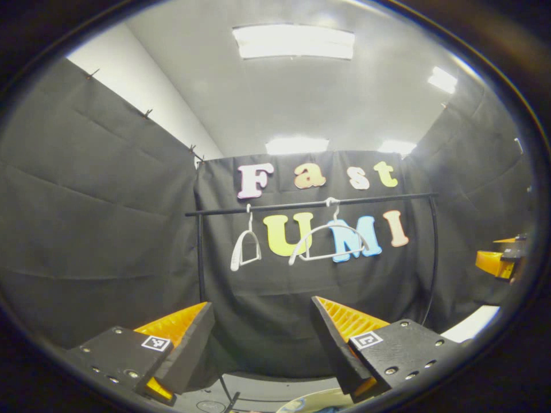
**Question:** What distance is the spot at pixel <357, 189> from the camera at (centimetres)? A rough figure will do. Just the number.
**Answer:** 131

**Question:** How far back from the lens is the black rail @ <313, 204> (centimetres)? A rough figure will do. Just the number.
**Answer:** 58

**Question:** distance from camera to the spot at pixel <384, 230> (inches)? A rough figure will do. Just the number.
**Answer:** 43

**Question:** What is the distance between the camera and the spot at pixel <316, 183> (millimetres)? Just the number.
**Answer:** 1367

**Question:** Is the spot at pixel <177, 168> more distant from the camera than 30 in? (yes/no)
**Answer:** Yes

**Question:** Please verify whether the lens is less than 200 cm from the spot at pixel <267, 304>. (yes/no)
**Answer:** Yes

